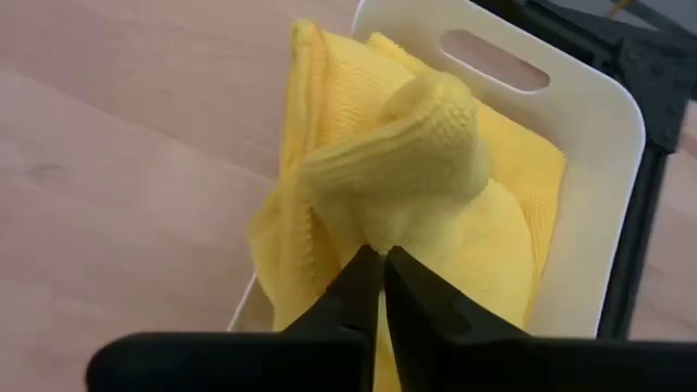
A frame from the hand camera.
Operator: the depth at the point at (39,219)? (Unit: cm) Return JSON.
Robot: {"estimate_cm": 17.4}
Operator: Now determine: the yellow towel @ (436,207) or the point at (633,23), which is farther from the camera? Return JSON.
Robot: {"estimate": "point at (633,23)"}
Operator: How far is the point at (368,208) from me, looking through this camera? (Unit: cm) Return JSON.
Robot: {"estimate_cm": 11.3}
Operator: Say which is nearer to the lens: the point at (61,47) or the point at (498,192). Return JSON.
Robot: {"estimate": "point at (498,192)"}
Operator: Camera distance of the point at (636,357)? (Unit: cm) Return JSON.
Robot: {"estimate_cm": 3.6}
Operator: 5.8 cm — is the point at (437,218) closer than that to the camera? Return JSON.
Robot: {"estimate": false}
